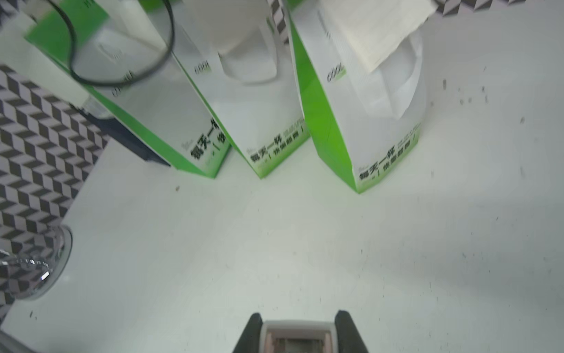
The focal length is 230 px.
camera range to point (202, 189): 17.6 inches
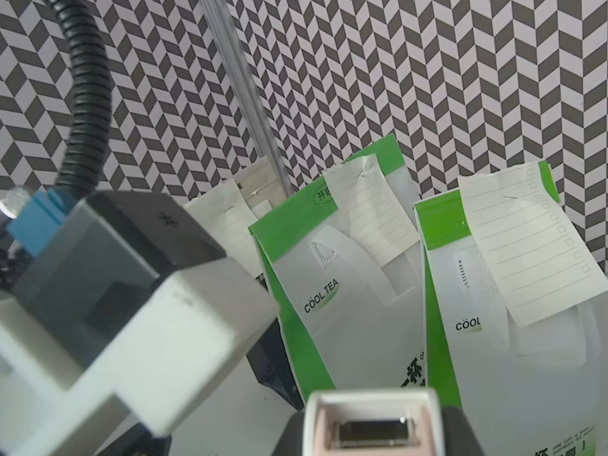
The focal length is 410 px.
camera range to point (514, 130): 19.5 inches
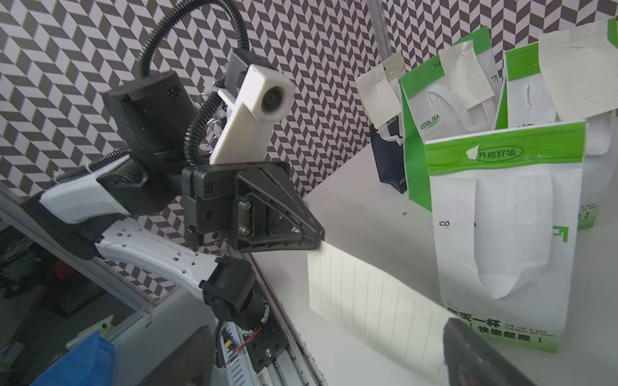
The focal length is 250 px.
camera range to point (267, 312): 18.7 inches
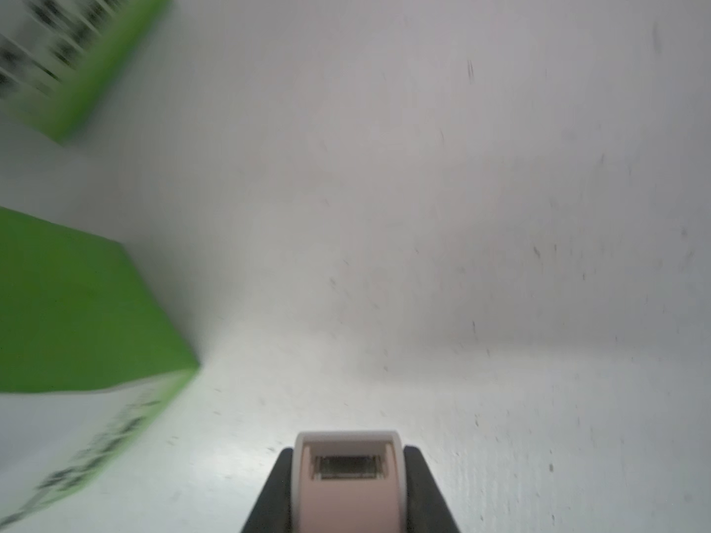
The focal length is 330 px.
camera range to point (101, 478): 7.5 inches
